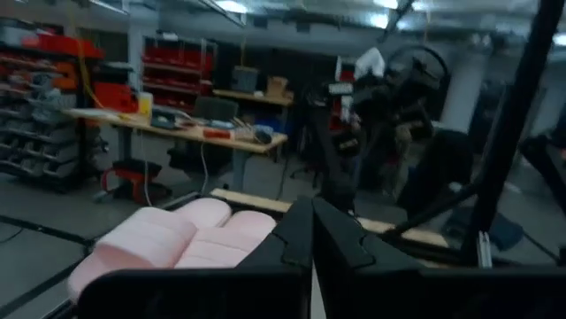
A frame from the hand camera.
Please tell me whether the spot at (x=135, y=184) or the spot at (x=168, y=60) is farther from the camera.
the spot at (x=168, y=60)
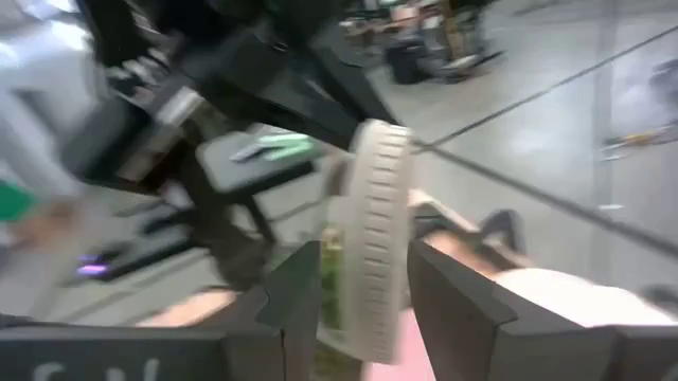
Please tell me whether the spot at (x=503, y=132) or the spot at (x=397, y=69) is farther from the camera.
the spot at (x=397, y=69)
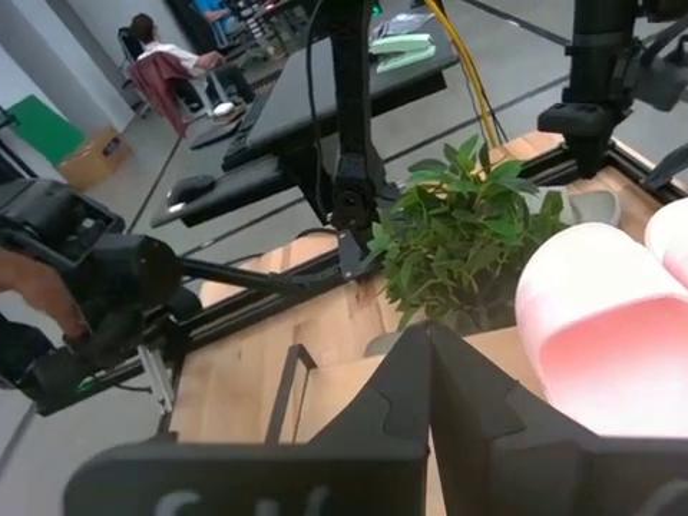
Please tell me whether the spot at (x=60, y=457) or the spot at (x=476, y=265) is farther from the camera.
the spot at (x=60, y=457)
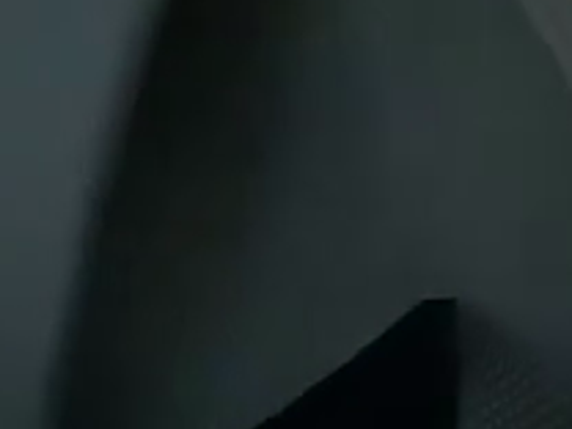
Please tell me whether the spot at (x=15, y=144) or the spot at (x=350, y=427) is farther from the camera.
the spot at (x=15, y=144)
